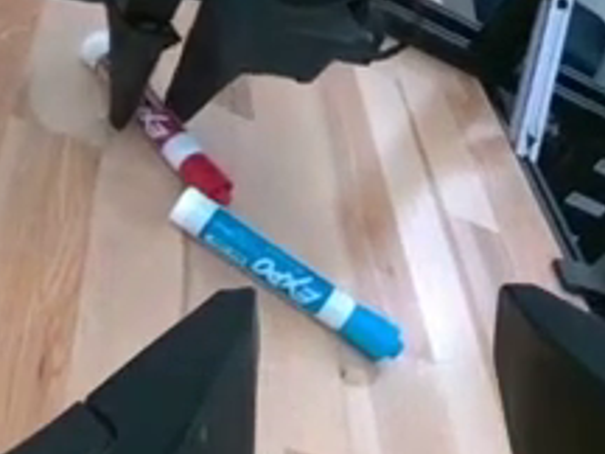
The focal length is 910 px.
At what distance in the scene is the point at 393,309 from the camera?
464 millimetres

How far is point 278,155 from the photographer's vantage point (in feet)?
1.693

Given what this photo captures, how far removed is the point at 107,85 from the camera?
479 mm

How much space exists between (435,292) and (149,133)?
0.574ft

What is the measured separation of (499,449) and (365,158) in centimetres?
20.9

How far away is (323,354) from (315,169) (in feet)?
0.479

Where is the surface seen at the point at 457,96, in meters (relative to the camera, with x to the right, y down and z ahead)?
(0.125, -0.105, 0.726)

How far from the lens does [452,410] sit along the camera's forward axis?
0.430m

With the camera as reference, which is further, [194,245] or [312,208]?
[312,208]

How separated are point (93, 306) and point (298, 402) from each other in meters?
0.092

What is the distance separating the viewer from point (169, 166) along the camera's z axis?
0.454 meters

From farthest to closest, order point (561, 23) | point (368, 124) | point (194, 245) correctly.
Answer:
1. point (561, 23)
2. point (368, 124)
3. point (194, 245)

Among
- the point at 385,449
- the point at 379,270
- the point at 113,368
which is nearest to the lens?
the point at 113,368

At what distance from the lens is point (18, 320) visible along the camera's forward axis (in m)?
0.336

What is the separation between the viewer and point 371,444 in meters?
0.386

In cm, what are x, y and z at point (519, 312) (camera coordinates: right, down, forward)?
(2.3, 0.9, 9.9)

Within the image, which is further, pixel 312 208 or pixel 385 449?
pixel 312 208

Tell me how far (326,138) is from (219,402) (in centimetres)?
48.7

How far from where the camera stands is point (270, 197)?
481mm

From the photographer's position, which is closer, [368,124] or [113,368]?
[113,368]

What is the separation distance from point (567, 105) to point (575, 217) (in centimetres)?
12.6

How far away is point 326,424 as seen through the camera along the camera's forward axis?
1.250 feet

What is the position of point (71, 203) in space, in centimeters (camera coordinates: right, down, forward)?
(-10.1, -1.1, 39.8)
